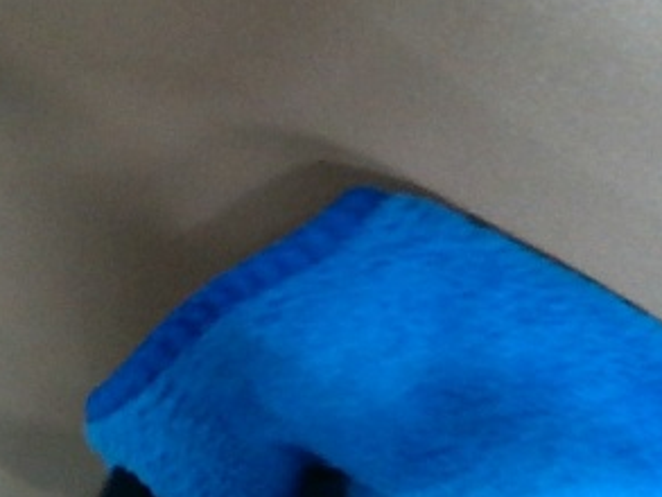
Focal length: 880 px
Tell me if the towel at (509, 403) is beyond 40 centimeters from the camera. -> No
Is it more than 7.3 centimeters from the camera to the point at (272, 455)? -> Yes
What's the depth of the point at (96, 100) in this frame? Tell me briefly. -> I'd say 13.1 centimeters.
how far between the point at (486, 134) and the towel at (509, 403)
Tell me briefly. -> I'd say 4.5 centimeters.
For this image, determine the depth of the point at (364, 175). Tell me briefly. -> 13.8 centimeters.
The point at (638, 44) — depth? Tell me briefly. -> 13.1 centimeters.
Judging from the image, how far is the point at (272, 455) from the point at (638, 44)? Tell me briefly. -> Estimated: 8.6 centimeters.
